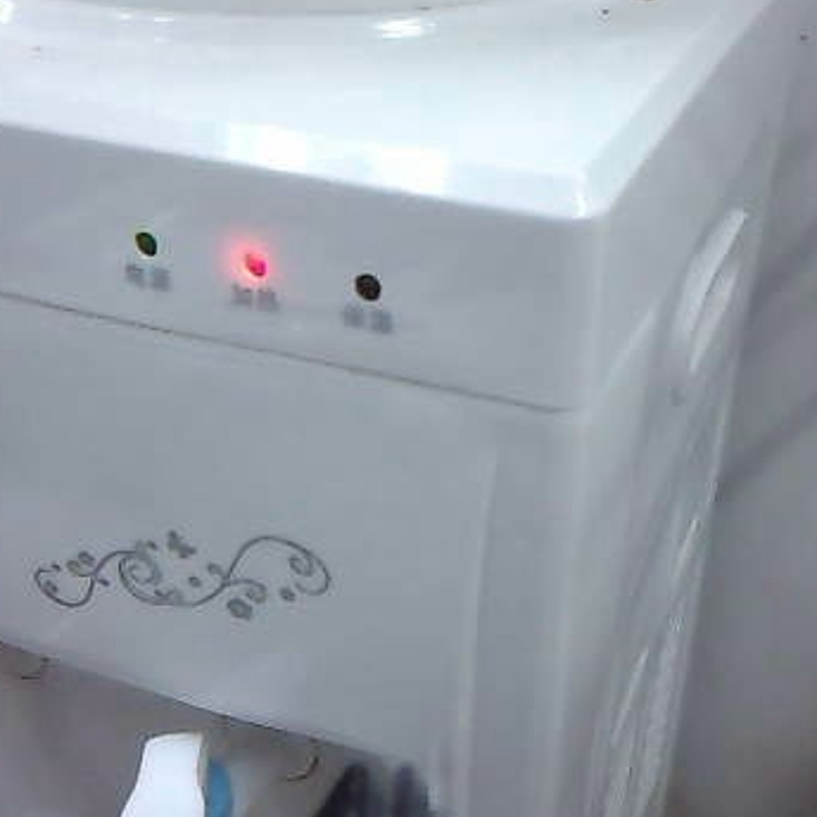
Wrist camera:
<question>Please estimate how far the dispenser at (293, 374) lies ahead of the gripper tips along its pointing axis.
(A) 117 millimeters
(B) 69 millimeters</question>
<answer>A</answer>
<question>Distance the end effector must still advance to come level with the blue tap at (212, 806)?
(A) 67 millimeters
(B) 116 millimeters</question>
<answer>B</answer>
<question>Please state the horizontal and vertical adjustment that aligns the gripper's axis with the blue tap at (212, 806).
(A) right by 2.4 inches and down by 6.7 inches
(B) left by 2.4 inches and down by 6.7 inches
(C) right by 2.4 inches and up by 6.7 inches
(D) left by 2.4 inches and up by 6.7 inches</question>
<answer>B</answer>
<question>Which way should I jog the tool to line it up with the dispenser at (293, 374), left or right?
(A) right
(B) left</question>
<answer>B</answer>
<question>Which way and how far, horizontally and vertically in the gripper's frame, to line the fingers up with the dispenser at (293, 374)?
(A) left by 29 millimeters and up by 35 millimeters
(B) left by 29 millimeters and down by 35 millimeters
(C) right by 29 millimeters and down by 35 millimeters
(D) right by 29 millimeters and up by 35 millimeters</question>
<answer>B</answer>
